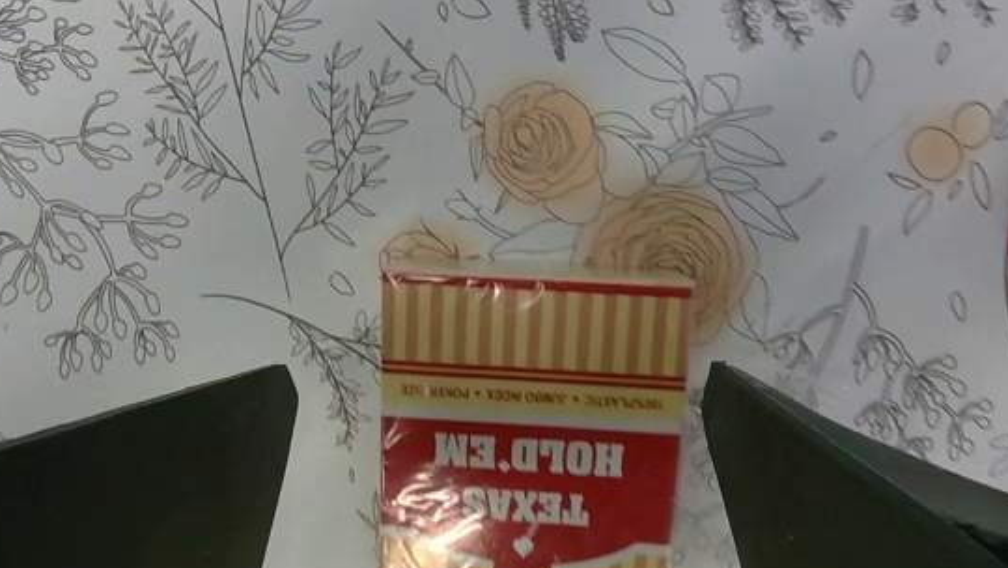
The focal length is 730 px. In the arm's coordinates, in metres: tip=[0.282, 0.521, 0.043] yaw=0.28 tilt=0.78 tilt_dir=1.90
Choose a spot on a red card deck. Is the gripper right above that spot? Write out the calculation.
Red card deck: at (532, 389)
Where the gripper would land: (497, 380)
Gap right in the picture ≈ 0.008 m
Gap up in the picture ≈ -0.002 m
Picture right, in the arm's axes = (cos(yaw), sin(yaw)) = (cos(0.28), sin(0.28)) = (0.961, 0.276)
Picture up, in the arm's axes = (-sin(yaw), cos(yaw)) = (-0.276, 0.961)
Move = gap right × picture right + gap up × picture up = 0.008 × (0.961, 0.276) + (-0.002) × (-0.276, 0.961) = (0.008, 0.000) m
Goal = tip + move = (0.282, 0.521) + (0.008, 0.000) = (0.290, 0.521) m
Length of the move = √(0.008² + 0.000²) = 0.008 m
Lined up (within 0.02 m)? 0.008 < 0.02, so yes
